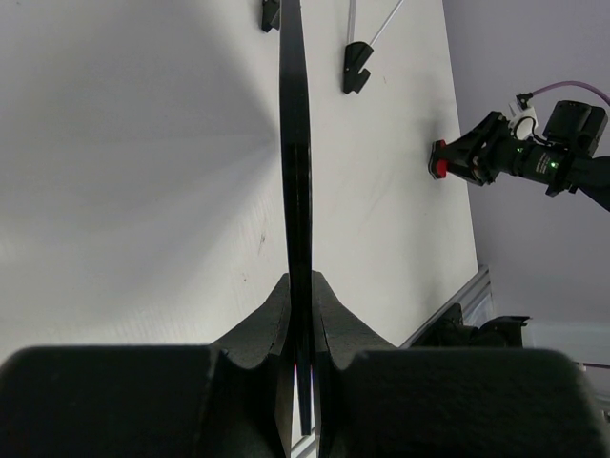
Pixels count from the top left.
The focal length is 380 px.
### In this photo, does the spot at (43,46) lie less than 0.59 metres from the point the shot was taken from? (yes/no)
Yes

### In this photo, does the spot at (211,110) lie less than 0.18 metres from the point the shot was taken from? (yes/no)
No

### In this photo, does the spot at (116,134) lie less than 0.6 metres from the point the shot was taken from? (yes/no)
Yes

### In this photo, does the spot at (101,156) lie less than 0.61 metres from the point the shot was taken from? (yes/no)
Yes

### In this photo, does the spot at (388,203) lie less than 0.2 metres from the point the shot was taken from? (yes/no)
No

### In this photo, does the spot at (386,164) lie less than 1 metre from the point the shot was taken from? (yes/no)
Yes

